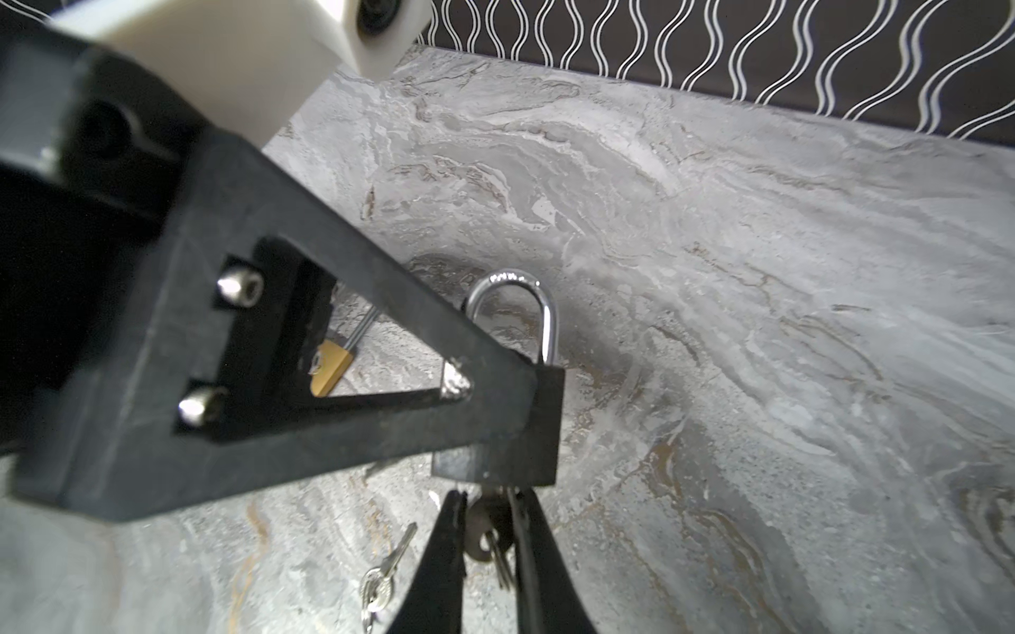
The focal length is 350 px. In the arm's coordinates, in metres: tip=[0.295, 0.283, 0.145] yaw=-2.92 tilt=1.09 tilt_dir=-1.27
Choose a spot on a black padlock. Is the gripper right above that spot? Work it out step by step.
Black padlock: pixel (525, 459)
Going straight down, the gripper lands at: (521, 544)
Offset right in the picture ≈ 0.012 m
Offset up in the picture ≈ 0.008 m
Picture right, in the arm's axes = (cos(yaw), sin(yaw)) = (cos(-2.92), sin(-2.92)) = (-0.976, -0.220)
Picture up, in the arm's axes = (-sin(yaw), cos(yaw)) = (0.220, -0.976)
Move = offset right × picture right + offset up × picture up = 0.012 × (-0.976, -0.220) + 0.008 × (0.220, -0.976) = (-0.010, -0.010) m
New position = tip + move = (0.295, 0.283) + (-0.010, -0.010) = (0.285, 0.273) m
Distance to move = √((-0.010)² + (-0.010)²) = 0.014 m
Lined up (within 0.02 m)? 0.014 < 0.02, so yes
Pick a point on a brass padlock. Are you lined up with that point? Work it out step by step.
Brass padlock: pixel (329, 368)
Going straight down, the gripper lands at: (521, 544)
Offset right in the picture ≈ -0.137 m
Offset up in the picture ≈ 0.108 m
Picture right, in the arm's axes = (cos(yaw), sin(yaw)) = (cos(-2.92), sin(-2.92)) = (-0.976, -0.220)
Picture up, in the arm's axes = (-sin(yaw), cos(yaw)) = (0.220, -0.976)
Move = offset right × picture right + offset up × picture up = -0.137 × (-0.976, -0.220) + 0.108 × (0.220, -0.976) = (0.157, -0.075) m
New position = tip + move = (0.295, 0.283) + (0.157, -0.075) = (0.452, 0.208) m
Distance to move = √(0.157² + (-0.075)²) = 0.174 m
Lined up (within 0.02 m)? 0.174 ≥ 0.02, so no
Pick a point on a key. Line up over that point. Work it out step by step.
Key: pixel (487, 527)
Going straight down, the gripper lands at: (521, 544)
Offset right in the picture ≈ 0.003 m
Offset up in the picture ≈ -0.005 m, ignoring height (the point only appears above the landing spot because of the viewpoint)
Picture right, in the arm's axes = (cos(yaw), sin(yaw)) = (cos(-2.92), sin(-2.92)) = (-0.976, -0.220)
Picture up, in the arm's axes = (-sin(yaw), cos(yaw)) = (0.220, -0.976)
Move = offset right × picture right + offset up × picture up = 0.003 × (-0.976, -0.220) + (-0.005) × (0.220, -0.976) = (-0.004, 0.004) m
New position = tip + move = (0.295, 0.283) + (-0.004, 0.004) = (0.291, 0.287) m
Distance to move = √((-0.004)² + 0.004²) = 0.006 m
Lined up to begin with (within 0.02 m)? 0.006 < 0.02, so yes
